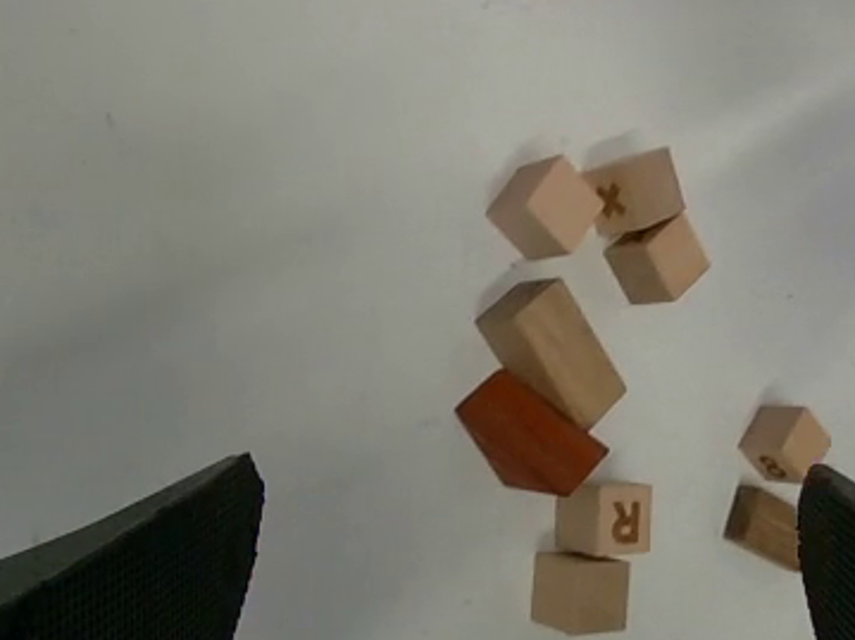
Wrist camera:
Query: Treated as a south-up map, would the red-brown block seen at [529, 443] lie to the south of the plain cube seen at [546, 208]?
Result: no
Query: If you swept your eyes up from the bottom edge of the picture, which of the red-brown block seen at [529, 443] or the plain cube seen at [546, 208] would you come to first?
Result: the red-brown block
